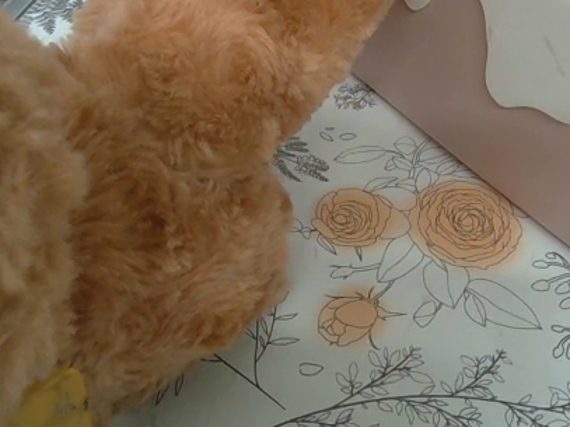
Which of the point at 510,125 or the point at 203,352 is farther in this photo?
the point at 510,125

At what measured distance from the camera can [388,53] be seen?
0.672ft

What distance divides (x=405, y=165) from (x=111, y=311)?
0.128 meters

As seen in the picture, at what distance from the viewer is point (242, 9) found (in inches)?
4.60

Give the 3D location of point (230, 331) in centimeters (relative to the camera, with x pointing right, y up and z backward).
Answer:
(-1.3, -3.0, -14.3)

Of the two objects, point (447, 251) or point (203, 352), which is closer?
point (203, 352)

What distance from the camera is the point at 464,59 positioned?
6.73 inches

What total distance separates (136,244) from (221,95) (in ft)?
0.115

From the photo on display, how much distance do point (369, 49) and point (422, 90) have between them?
0.099 feet

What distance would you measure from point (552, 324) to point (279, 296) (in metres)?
0.086

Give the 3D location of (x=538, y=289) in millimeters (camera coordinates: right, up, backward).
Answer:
(83, -25, -174)

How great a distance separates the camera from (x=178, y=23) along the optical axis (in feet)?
0.373

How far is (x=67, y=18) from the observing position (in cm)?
29.2

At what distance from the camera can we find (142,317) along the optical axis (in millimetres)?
122

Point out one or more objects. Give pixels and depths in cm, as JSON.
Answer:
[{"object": "brown teddy bear", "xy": [109, 132], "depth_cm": 10.8}]

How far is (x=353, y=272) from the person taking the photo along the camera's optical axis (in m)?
0.183

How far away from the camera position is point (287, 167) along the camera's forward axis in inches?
8.35

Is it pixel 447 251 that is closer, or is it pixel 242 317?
pixel 242 317
